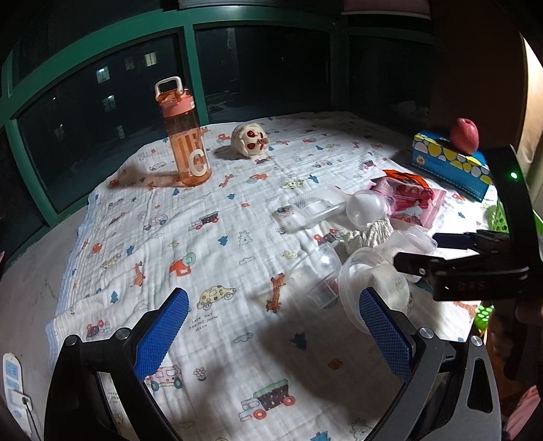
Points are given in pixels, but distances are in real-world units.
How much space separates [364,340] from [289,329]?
80 mm

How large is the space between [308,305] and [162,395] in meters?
0.19

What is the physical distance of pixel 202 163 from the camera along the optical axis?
41.7 cm

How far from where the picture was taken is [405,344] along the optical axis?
0.191 feet

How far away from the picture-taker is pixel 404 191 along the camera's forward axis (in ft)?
0.88

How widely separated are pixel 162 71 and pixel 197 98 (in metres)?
0.15

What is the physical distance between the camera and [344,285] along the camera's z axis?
0.18m

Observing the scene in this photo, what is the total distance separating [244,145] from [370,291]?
17.86 inches

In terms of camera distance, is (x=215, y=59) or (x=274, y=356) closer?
(x=274, y=356)

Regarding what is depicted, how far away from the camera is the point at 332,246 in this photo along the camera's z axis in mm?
277

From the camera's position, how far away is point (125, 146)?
1.659ft

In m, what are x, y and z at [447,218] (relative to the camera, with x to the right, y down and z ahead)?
(0.322, -0.009, 0.287)

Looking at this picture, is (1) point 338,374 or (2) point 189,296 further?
(2) point 189,296

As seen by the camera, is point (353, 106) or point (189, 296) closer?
point (189, 296)

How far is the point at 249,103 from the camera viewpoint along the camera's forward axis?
657 mm

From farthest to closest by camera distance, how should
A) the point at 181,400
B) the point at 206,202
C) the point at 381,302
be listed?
the point at 206,202, the point at 181,400, the point at 381,302

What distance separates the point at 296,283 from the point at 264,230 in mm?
103

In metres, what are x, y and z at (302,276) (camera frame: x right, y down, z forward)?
(0.037, 0.066, 0.245)

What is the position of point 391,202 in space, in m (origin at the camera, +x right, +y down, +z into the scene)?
(0.178, -0.029, 0.278)

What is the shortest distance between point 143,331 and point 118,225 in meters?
0.40

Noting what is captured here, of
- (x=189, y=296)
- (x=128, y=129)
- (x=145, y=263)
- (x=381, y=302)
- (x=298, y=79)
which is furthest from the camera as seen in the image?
(x=298, y=79)

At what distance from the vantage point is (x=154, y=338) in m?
0.07

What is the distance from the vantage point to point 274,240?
0.30 metres
